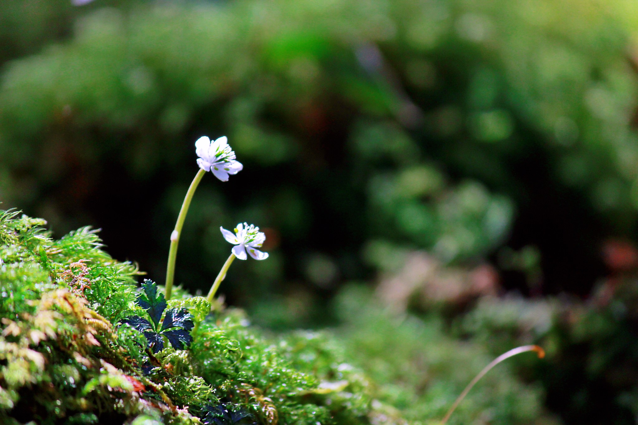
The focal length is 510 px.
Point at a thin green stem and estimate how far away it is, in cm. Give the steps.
Position in the image: (178, 233)
Opposite edges: (166, 298), (200, 168)
Size in pixels = sqrt((200 - 166)^2 + (298 - 168)^2) = 134 px
True size: about 3.8 cm
Depth = focal length * true size / size in pixels = 510 * 3.8 / 134 = 14.5 cm
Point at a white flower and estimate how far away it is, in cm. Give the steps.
Position in the image: (217, 157)
Opposite edges: (197, 139), (236, 173)
Size in pixels = sqrt((236 - 197)^2 + (173 - 139)^2) = 52 px
True size: about 1.4 cm
Depth = focal length * true size / size in pixels = 510 * 1.4 / 52 = 13.7 cm
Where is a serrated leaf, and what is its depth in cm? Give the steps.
Position in the image: (152, 300)
Opposite edges: (145, 279), (157, 327)
Size in pixels = sqrt((157 - 145)^2 + (327 - 279)^2) = 49 px
True size: about 1.3 cm
Depth = focal length * true size / size in pixels = 510 * 1.3 / 49 = 13.5 cm
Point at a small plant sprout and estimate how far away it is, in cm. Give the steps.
Position in the image: (206, 162)
Opposite edges: (166, 299), (224, 135)
Size in pixels = sqrt((224 - 166)^2 + (299 - 135)^2) = 174 px
True size: about 4.7 cm
Depth = focal length * true size / size in pixels = 510 * 4.7 / 174 = 13.8 cm
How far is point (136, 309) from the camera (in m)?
0.14
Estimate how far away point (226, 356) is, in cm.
15.1
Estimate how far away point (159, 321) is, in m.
0.14
